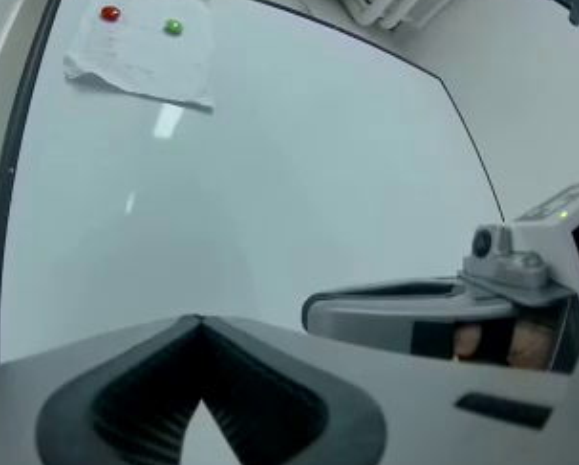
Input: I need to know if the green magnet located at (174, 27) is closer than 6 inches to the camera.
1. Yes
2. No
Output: 2.
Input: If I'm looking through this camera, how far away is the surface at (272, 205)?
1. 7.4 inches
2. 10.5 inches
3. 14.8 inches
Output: 3.
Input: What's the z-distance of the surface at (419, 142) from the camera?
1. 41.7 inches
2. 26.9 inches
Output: 2.
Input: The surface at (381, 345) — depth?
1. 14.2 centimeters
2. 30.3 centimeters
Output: 1.
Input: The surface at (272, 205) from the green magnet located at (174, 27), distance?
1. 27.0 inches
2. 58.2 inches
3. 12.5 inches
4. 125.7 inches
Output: 3.
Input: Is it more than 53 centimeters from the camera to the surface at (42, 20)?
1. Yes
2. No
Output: 2.
